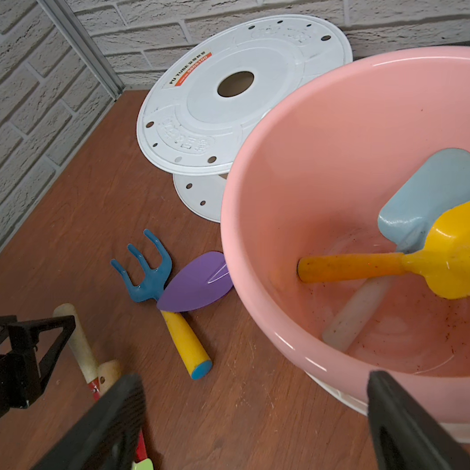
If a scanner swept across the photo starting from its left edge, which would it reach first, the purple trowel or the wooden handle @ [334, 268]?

the purple trowel

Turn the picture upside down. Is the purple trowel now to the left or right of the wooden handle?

right

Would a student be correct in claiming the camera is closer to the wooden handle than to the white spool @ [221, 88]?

yes

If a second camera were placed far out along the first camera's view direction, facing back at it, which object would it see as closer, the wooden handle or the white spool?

the white spool

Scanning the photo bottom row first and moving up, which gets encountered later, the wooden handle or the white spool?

the white spool

